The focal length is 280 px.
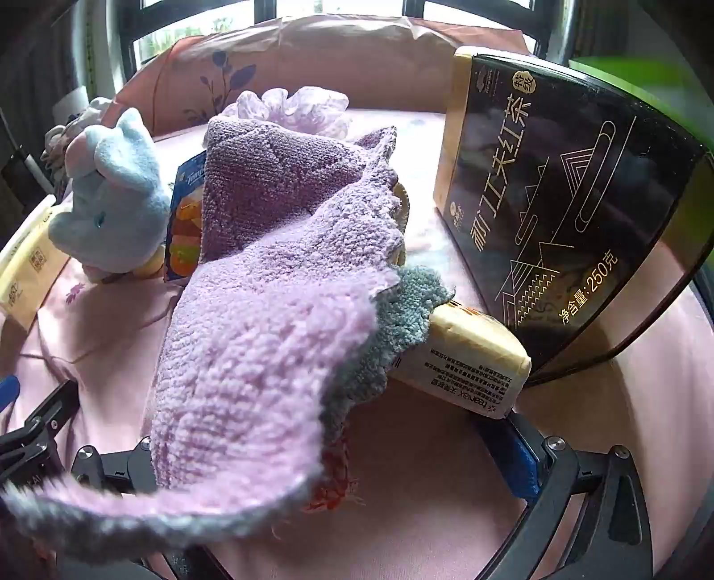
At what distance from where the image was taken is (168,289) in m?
0.13

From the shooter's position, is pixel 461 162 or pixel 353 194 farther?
pixel 461 162

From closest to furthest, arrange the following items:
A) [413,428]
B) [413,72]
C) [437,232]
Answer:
[413,428], [437,232], [413,72]

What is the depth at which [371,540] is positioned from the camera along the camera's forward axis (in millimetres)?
69

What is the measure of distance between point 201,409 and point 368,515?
6.9 centimetres

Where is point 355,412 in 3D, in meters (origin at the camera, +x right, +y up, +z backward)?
(0.000, -0.042, -0.101)

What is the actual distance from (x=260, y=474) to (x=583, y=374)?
153 millimetres

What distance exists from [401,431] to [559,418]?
77mm

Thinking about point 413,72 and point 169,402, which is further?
point 413,72

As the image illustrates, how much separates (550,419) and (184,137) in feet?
1.69

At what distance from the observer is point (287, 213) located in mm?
102

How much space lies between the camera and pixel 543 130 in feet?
0.21

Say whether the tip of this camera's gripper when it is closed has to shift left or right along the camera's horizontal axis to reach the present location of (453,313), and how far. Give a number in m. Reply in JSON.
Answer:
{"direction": "right", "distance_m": 0.028}

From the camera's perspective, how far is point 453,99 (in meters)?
0.12

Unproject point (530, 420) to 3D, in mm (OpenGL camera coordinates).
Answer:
(77, -50, -95)

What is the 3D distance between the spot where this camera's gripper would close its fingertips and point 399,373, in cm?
5.2

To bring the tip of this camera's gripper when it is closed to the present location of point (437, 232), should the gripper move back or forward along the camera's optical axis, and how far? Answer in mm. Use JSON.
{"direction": "forward", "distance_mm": 38}

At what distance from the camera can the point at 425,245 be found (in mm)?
159

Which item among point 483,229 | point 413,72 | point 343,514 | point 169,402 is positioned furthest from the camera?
point 413,72

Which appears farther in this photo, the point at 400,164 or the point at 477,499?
the point at 400,164

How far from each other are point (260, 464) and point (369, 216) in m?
0.07

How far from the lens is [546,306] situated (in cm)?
8.0

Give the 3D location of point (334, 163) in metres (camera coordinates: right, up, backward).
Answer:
(-0.009, 0.062, -0.109)

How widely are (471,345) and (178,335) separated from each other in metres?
0.08

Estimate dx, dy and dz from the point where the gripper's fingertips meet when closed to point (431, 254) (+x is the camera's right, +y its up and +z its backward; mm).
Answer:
(43, 66, -25)

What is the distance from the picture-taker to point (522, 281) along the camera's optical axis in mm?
94

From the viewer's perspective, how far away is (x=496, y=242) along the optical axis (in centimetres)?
11.0
